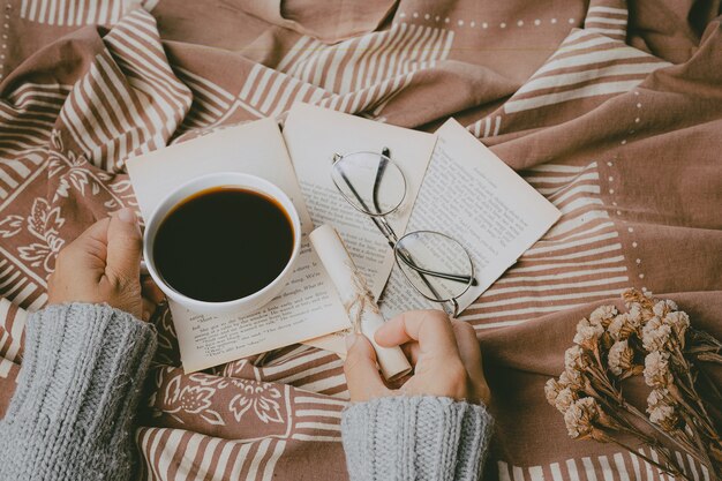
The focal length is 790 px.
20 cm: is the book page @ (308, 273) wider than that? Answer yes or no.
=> No
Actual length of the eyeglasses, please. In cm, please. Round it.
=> About 14 cm
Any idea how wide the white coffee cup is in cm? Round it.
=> About 10 cm
